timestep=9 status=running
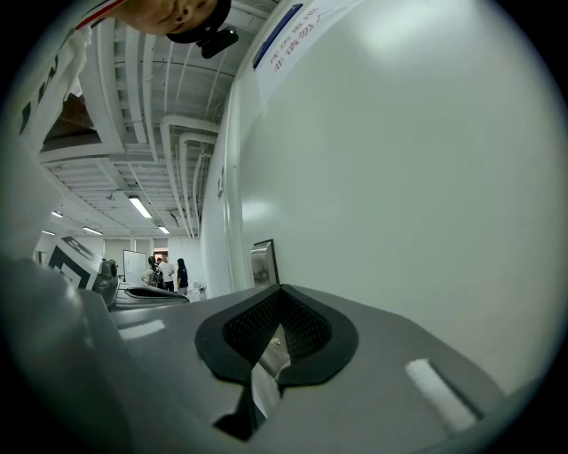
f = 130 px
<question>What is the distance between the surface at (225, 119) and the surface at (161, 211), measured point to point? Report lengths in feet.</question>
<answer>9.4</answer>
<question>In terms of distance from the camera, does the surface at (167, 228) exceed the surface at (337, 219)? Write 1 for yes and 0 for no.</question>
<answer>1</answer>
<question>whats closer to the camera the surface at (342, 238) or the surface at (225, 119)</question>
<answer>surface at (342, 238)</answer>
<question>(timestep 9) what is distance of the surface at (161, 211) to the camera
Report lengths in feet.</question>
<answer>7.6</answer>
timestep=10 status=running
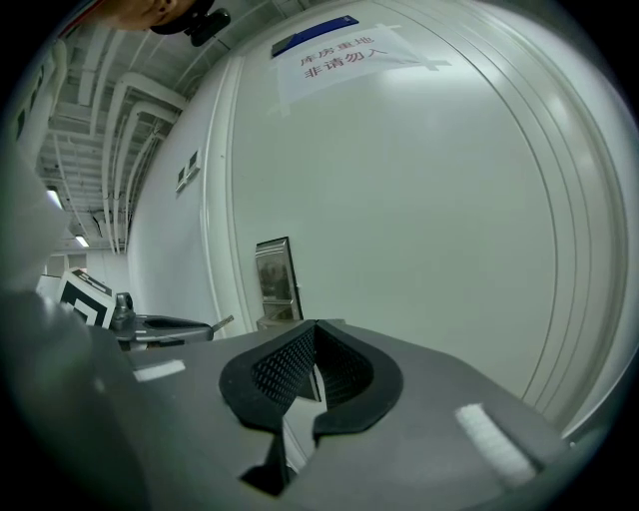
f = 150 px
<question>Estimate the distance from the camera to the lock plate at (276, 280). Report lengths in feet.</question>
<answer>0.8</answer>
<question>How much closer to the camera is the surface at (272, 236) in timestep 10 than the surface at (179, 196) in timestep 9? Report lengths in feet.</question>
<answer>5.2</answer>
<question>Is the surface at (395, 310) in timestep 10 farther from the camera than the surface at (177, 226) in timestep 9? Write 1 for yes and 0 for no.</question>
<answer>0</answer>
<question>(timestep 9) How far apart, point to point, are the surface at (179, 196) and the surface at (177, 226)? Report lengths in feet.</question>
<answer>5.7</answer>
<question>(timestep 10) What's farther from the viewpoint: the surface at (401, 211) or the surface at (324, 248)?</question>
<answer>surface at (324, 248)</answer>
